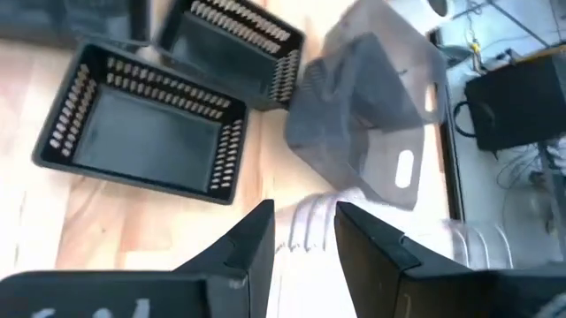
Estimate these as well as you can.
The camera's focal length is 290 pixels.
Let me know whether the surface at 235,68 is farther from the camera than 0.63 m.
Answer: No.
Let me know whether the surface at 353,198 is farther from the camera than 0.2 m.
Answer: Yes.
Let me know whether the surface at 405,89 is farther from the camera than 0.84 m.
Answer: No.
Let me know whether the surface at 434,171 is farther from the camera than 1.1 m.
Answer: No.
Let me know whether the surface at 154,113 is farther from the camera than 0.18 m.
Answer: Yes.
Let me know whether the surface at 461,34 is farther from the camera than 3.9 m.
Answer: No.
